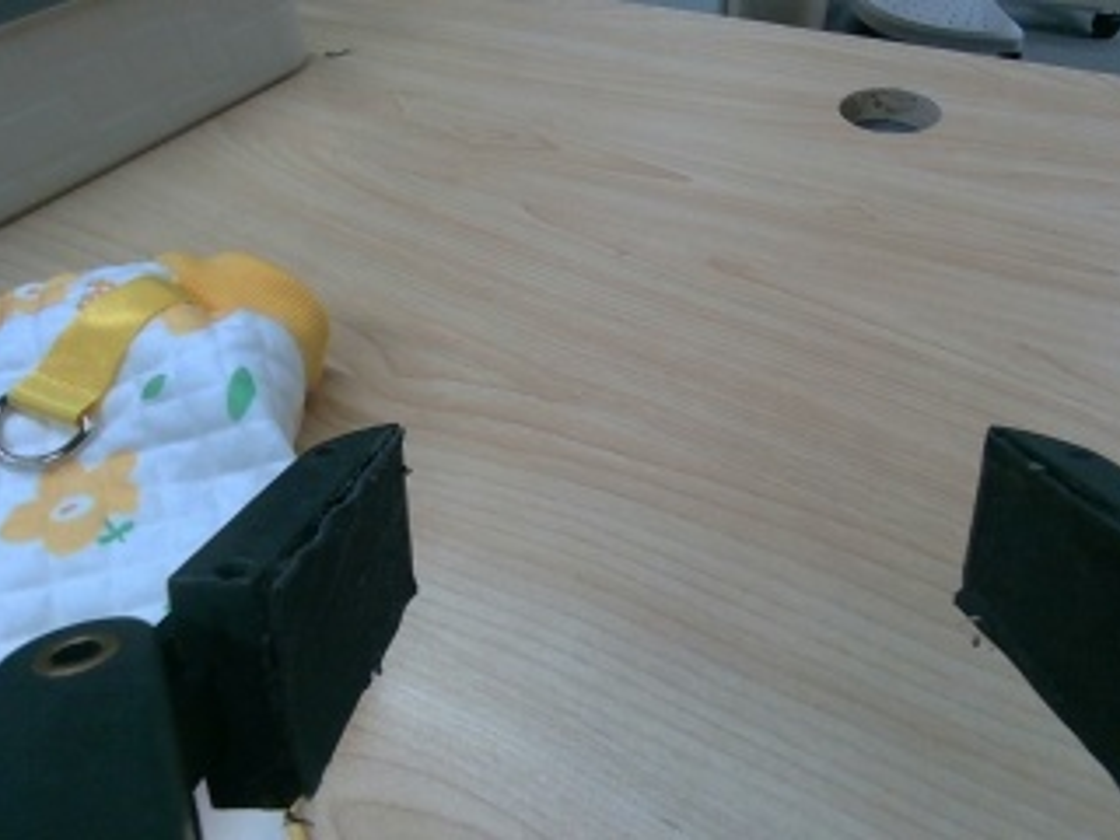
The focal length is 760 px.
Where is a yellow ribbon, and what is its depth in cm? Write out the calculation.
Location: (75, 376)
Opposite edges: (39, 414), (156, 279)
Apparent size = sqrt((156 - 39)^2 + (414 - 279)^2) = 179 px
Physical size: about 4.5 cm
Distance = focal length * physical size / apparent size = 760 * 4.5 / 179 = 19.1 cm
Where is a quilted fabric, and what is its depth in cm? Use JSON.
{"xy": [22, 551], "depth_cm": 16.8}
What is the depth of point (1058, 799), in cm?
16.1
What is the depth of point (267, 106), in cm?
41.3
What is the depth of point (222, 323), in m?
0.203
